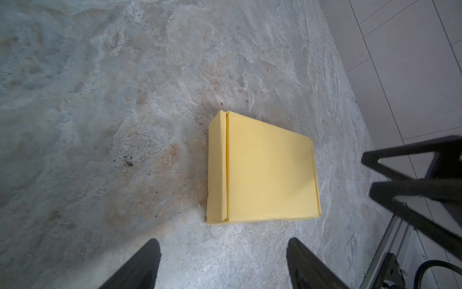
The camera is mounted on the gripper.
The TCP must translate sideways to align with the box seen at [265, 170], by 5 centimetres to the right.
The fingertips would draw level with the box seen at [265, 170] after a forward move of 9 centimetres.
